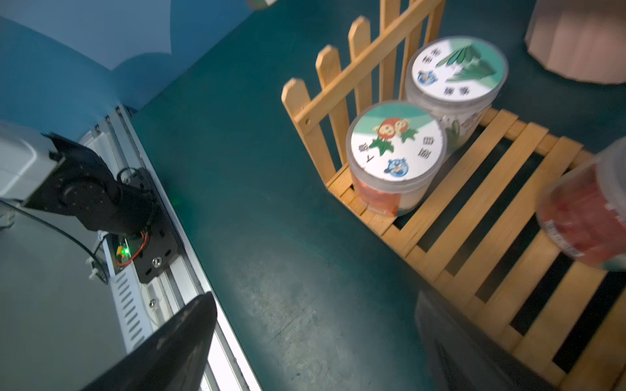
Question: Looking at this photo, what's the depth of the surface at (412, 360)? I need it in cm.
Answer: 21.5 cm

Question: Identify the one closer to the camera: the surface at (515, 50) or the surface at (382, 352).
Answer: the surface at (382, 352)

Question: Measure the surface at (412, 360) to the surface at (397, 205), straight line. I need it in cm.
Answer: 14.3 cm

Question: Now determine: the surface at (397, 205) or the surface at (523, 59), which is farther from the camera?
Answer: the surface at (523, 59)

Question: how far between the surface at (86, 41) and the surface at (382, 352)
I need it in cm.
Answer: 69.3 cm

